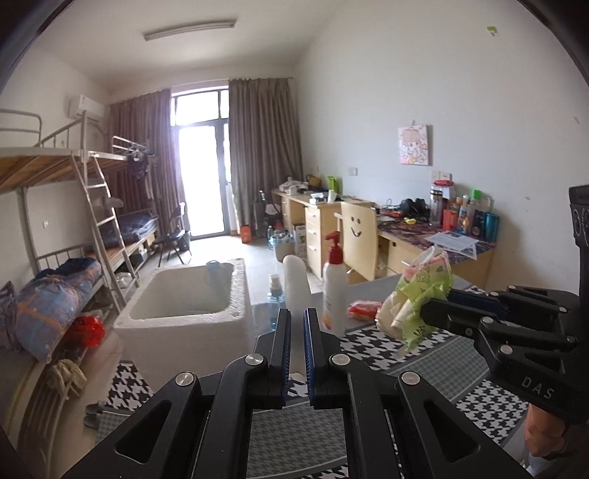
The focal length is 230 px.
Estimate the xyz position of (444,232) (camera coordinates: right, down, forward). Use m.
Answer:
(0.783, -0.130, 1.015)

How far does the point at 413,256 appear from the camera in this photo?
0.89 m

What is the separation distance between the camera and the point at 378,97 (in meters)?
1.50

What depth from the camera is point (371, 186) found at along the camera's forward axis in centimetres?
195.9

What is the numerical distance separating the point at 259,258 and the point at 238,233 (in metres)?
1.18

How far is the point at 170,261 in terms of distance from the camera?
8.952 feet

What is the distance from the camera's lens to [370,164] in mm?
1887

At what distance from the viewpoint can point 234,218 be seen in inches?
145.24

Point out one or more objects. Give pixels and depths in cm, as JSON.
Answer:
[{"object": "white foam box", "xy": [183, 320], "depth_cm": 21.5}, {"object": "white pump bottle", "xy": [334, 290], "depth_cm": 37.5}, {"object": "small spray bottle", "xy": [274, 290], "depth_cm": 39.2}, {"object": "white soft roll", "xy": [296, 283], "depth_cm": 15.5}]

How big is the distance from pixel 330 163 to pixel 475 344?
2.83 metres

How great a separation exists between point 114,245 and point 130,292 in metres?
0.67

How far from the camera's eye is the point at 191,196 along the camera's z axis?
3.37 metres

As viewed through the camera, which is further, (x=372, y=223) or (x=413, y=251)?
(x=372, y=223)

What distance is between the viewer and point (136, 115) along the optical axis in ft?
8.01

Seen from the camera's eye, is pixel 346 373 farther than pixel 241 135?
No

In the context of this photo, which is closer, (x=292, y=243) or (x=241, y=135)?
(x=292, y=243)

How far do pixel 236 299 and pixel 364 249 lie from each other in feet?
3.55

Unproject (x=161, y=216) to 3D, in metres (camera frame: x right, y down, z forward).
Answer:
(-2.127, -0.640, 3.079)
